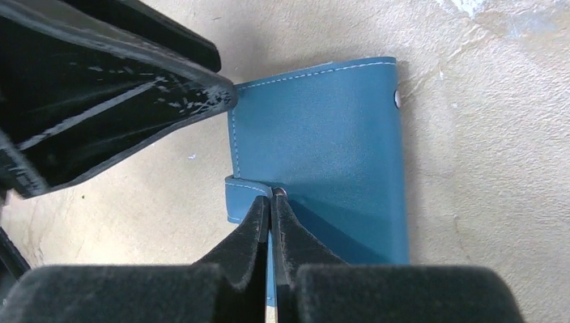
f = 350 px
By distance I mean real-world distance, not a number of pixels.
how far away is the spot at (x=87, y=115) from the spot at (x=373, y=153)
Reply in plain English.
Answer:
The distance separating the spot at (x=373, y=153) and the spot at (x=87, y=115) is roughly 103 mm.
Find the depth of the spot at (x=42, y=82). Reply in plain English.
Answer:
From where the picture was taken, the spot at (x=42, y=82) is about 108 mm away.
Looking at this photo, what's the depth of the spot at (x=416, y=178)? Reply in plain English.
Answer:
Seen from the camera, the spot at (x=416, y=178) lies at a depth of 138 mm.
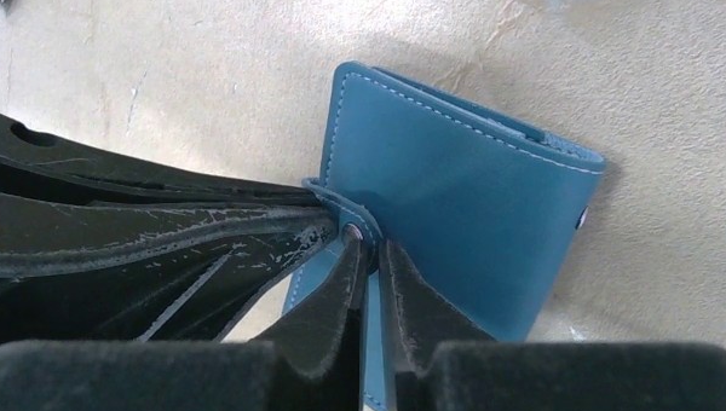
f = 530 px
how far away is the spot at (x=154, y=320) from the spot at (x=518, y=312)
Reply in plain English.
Answer:
The distance separating the spot at (x=518, y=312) and the spot at (x=154, y=320) is roughly 94 mm.
Find the depth of the spot at (x=171, y=5). Reply in plain English.
Answer:
From where the picture was taken, the spot at (x=171, y=5) is about 203 mm away.
Looking at this photo, what's the depth of the spot at (x=658, y=326)? Reply in plain English.
Answer:
Seen from the camera, the spot at (x=658, y=326) lies at a depth of 134 mm.
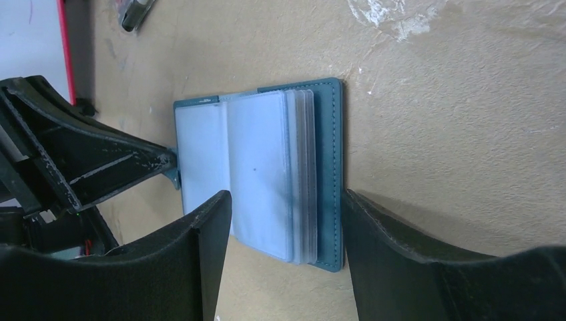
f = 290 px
how far away is the spot at (x=330, y=97) from the spot at (x=384, y=34)
Reply in plain English.
Answer:
The distance separating the spot at (x=384, y=34) and the spot at (x=330, y=97) is roughly 38 mm.
Find the depth of the spot at (x=320, y=245). Reply in plain English.
Answer:
From where the picture was taken, the spot at (x=320, y=245) is about 163 mm away.
Looking at this photo, what's the depth of the spot at (x=99, y=126)? Reply in plain English.
Answer:
Seen from the camera, the spot at (x=99, y=126) lies at a depth of 227 mm.
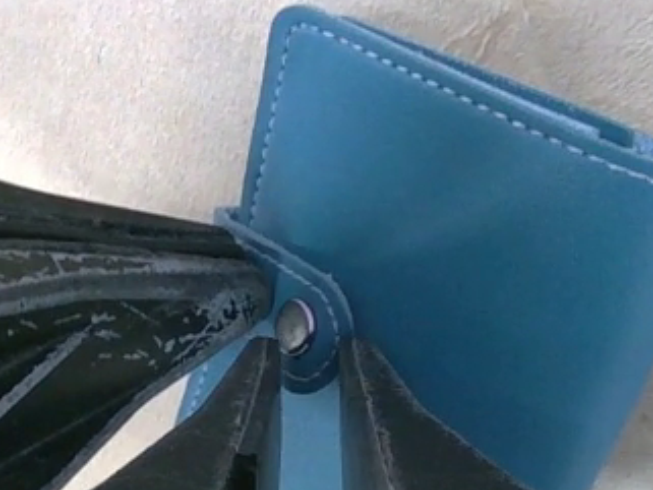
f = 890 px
how far away is the spot at (x=90, y=265) from the spot at (x=167, y=118)
Reply in plain English.
Answer:
The distance separating the spot at (x=167, y=118) and the spot at (x=90, y=265) is roughly 67 mm.
Find the depth of the spot at (x=167, y=118). Reply in plain English.
Answer:
From where the picture was taken, the spot at (x=167, y=118) is about 188 mm away.
Looking at this photo, what's the depth of the spot at (x=188, y=198)? Reply in plain English.
Answer:
Seen from the camera, the spot at (x=188, y=198) lies at a depth of 189 mm.
